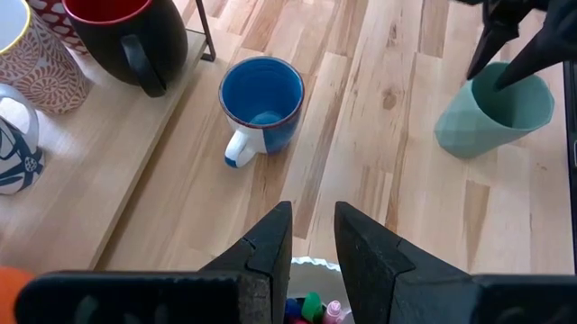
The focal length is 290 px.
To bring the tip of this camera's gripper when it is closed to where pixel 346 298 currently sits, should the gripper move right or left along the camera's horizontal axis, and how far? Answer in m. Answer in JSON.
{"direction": "right", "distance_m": 0.034}

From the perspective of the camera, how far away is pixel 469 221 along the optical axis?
359 millimetres

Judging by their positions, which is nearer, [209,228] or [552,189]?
[209,228]

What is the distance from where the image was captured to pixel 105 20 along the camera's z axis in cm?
30.8

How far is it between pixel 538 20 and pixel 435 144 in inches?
12.41

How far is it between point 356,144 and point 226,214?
192mm

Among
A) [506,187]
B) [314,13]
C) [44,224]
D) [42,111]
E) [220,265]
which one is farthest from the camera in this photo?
[314,13]

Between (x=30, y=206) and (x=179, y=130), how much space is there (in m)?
0.179

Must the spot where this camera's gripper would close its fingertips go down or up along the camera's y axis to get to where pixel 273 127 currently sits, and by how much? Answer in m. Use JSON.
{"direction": "up", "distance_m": 0.056}

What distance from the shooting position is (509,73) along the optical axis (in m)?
0.284

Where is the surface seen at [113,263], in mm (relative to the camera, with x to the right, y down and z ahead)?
(-203, 113, 332)

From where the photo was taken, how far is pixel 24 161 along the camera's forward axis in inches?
11.51

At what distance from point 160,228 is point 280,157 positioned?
16.9 centimetres

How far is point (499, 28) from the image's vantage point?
243 millimetres

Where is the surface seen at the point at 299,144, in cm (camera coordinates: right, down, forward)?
(1.2, -2.7, 39.0)

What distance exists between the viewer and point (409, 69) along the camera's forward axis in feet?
1.435

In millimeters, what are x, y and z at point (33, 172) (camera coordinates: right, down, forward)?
(-275, 9, 309)

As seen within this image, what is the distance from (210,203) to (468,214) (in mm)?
321

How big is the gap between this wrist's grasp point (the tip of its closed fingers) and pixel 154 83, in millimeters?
252

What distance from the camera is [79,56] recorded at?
0.374 meters

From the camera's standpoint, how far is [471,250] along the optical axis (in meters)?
0.347

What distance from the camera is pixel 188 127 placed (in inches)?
15.51

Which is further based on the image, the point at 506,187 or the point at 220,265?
the point at 506,187

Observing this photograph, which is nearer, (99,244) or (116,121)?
(99,244)

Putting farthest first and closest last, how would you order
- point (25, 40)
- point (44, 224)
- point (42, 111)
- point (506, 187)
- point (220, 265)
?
point (506, 187)
point (42, 111)
point (44, 224)
point (25, 40)
point (220, 265)

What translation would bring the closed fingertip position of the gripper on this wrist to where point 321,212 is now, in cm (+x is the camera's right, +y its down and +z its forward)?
(2.8, 4.0, 24.9)

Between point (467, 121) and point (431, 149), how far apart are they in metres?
0.071
